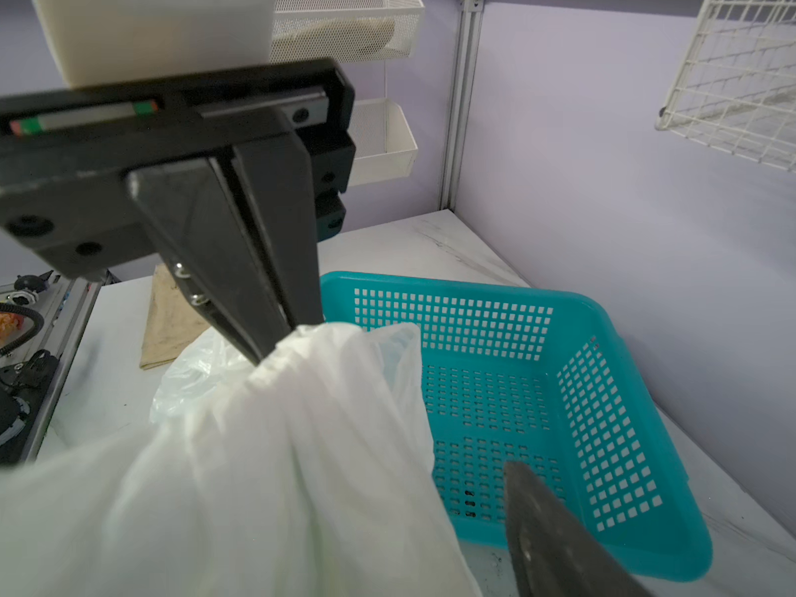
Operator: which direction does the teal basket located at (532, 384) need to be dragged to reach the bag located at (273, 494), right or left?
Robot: left
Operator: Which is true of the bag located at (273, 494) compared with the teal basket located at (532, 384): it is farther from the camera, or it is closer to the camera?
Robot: closer
